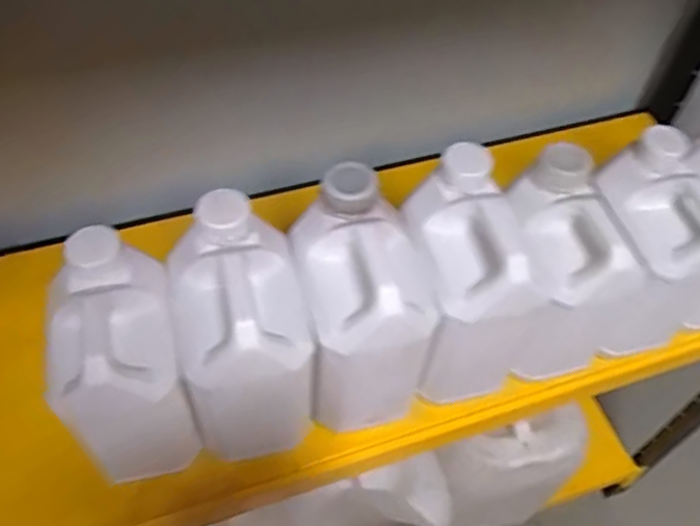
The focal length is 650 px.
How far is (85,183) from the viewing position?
80.1cm

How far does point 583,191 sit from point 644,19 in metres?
0.55

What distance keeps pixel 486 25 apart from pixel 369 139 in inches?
9.99

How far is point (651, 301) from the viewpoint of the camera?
672 millimetres

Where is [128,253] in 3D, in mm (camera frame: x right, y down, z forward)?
(-190, -8, 556)

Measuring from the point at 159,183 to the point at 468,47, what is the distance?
0.52m

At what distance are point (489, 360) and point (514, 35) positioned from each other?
59.7 cm

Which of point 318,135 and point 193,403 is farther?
point 318,135

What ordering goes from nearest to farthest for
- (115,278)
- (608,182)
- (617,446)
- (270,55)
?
(115,278)
(608,182)
(270,55)
(617,446)

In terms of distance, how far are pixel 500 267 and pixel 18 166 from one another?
0.53 m

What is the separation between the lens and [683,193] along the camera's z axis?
0.64 meters

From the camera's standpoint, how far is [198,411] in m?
0.56

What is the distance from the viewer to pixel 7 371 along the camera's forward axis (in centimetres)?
71.5

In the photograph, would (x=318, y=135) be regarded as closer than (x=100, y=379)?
No

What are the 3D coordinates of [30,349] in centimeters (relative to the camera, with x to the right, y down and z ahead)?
(-35.4, 9.6, 71.9)

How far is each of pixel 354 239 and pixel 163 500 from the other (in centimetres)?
32.5

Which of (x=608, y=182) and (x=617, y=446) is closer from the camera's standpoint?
(x=608, y=182)

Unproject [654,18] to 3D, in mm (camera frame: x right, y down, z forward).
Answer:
(470, -377, 1002)

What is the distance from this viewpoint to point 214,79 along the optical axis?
0.81m

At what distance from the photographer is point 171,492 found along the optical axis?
2.085 feet

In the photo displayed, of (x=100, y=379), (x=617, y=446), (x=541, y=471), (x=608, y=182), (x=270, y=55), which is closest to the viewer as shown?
(x=100, y=379)

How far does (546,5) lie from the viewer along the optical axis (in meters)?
1.00

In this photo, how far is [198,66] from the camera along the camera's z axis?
0.77 metres
